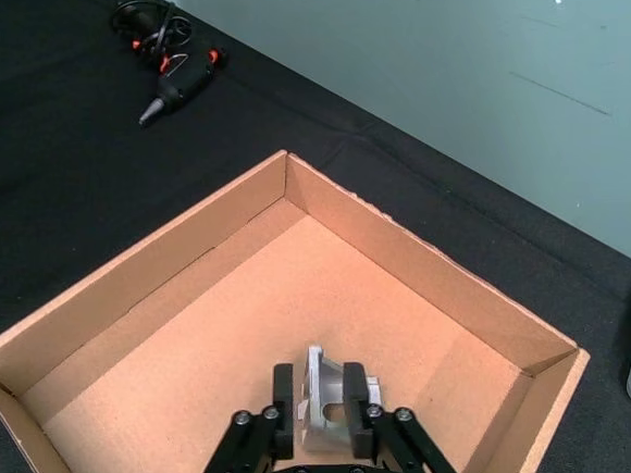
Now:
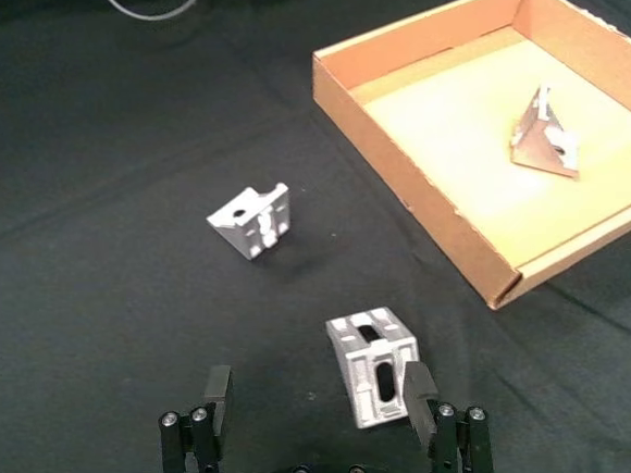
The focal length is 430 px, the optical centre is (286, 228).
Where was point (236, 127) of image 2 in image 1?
out of view
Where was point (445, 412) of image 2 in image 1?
on the gripper
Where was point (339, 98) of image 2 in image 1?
[20, 428]
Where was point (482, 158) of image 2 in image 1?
hidden
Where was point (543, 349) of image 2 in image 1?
out of view
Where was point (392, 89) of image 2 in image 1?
[133, 341]
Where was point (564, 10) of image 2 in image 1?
[332, 192]
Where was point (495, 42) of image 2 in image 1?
[268, 226]
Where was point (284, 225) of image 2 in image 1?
out of view
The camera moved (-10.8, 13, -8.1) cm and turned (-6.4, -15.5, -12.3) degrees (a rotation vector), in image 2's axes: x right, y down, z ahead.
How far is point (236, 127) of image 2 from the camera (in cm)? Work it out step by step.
Same point in image 1: out of view, so can't triangulate
Depth ~ 31.6 cm
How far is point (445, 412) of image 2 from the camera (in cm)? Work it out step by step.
Same point in image 1: it moves with the camera, so can't triangulate
Depth ~ 13.3 cm
